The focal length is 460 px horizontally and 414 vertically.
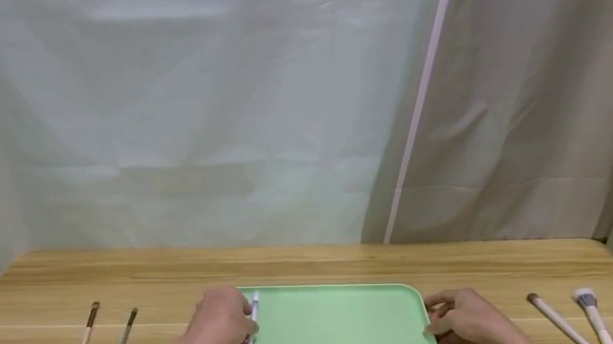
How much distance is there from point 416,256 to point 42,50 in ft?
2.07

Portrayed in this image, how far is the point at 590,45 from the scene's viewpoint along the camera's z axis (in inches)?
25.91

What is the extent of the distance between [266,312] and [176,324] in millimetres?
131

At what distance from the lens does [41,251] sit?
0.77m

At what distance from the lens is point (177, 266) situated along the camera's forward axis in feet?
2.42

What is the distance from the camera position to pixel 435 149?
2.286 feet

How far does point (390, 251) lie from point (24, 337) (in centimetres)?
57.1

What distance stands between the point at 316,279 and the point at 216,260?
0.586 ft

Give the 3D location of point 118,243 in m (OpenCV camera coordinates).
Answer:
(-0.326, 0.137, 0.779)

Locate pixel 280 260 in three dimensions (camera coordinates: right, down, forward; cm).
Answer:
(-4.4, 16.5, 76.0)

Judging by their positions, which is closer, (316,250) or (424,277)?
(424,277)

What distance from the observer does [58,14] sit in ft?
1.93

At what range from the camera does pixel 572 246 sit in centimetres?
78.6

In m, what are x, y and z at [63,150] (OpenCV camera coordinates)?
(-0.359, -0.034, 0.683)

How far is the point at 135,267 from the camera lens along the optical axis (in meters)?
0.73

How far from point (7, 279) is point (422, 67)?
0.72 metres

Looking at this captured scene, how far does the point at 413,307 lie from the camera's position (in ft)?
2.10

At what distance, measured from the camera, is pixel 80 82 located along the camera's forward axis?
0.64m

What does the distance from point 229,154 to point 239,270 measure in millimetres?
208
